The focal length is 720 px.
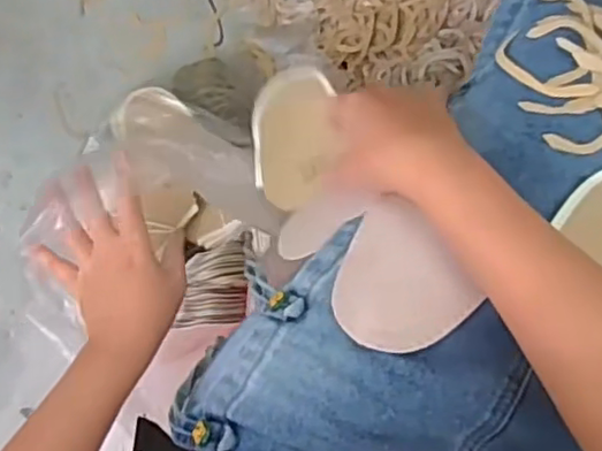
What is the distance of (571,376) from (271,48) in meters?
0.71

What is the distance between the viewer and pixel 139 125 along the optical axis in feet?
2.80

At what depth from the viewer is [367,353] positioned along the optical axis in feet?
1.40

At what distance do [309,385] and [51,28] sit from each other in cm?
79.4

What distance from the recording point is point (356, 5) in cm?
99.0

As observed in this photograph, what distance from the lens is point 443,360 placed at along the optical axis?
1.385ft

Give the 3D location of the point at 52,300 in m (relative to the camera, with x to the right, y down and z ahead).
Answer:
(-0.196, 0.059, 0.551)

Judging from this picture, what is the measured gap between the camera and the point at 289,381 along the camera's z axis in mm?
434

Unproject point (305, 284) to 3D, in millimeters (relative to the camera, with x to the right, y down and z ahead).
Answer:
(1, 37, 464)

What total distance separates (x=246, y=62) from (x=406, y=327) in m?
0.67

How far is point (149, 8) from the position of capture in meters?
1.00

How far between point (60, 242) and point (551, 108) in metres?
0.35

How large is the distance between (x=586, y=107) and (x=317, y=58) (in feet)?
1.88

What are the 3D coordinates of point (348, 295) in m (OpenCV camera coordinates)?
(0.027, 0.041, 0.439)

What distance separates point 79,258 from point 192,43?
55.5cm

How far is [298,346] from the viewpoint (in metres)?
0.44

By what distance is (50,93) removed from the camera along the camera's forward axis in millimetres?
1016

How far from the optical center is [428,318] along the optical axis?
16.82 inches
